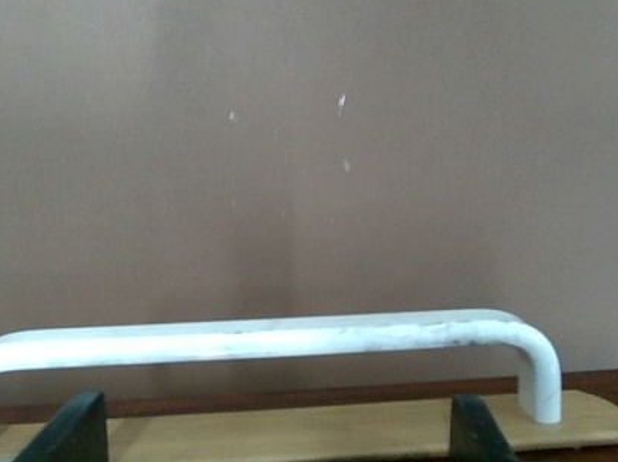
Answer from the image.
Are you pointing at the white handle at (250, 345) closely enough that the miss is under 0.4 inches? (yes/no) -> no
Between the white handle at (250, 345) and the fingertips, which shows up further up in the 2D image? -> the white handle at (250, 345)
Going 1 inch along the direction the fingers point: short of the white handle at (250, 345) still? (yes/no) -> no
